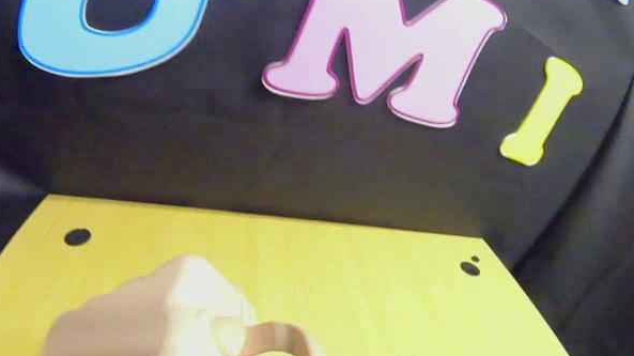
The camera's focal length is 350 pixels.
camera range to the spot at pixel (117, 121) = 53.2 centimetres
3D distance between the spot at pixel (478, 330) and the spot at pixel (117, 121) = 84.0 centimetres
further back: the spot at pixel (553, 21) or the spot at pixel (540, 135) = the spot at pixel (540, 135)
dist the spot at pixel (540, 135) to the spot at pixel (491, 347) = 53.2 centimetres
